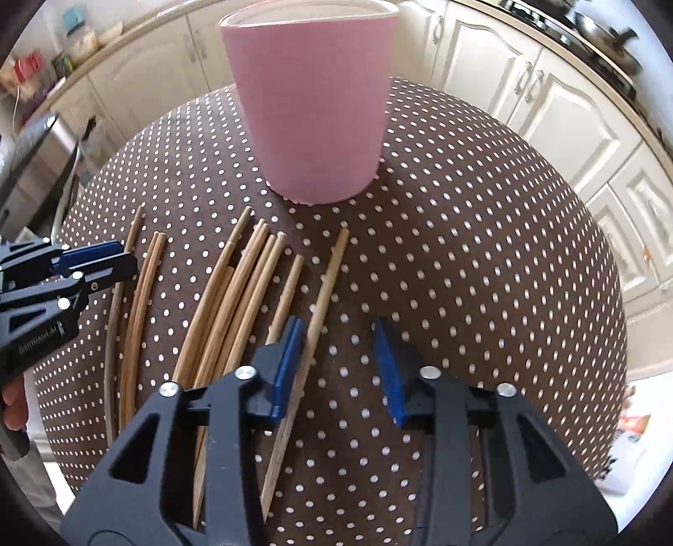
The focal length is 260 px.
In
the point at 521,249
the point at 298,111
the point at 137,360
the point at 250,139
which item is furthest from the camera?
the point at 250,139

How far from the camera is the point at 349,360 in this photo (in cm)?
12.7

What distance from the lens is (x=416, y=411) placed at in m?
0.064

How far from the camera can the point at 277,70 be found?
0.077 meters

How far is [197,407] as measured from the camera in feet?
0.203

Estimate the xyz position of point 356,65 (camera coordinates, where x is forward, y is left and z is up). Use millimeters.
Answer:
(78, -8, 81)

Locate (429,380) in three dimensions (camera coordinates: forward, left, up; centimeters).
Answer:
(7.2, -2.9, -3.4)

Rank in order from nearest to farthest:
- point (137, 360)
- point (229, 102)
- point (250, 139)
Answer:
1. point (137, 360)
2. point (250, 139)
3. point (229, 102)

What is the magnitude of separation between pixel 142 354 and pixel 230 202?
11.6 centimetres

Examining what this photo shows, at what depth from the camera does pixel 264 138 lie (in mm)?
116

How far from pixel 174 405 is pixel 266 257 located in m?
0.098

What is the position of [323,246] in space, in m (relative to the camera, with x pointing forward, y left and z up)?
(0.147, 0.008, 0.015)

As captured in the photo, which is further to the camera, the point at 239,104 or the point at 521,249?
the point at 239,104

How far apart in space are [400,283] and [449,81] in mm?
1109

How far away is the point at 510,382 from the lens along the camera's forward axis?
116 mm

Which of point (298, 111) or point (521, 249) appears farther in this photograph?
point (521, 249)

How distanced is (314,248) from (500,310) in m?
0.117

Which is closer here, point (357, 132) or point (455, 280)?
point (357, 132)

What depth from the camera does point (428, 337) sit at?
0.424ft

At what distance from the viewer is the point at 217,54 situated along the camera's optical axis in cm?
67.5

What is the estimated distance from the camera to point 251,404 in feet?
0.218

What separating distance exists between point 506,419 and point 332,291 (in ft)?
0.343
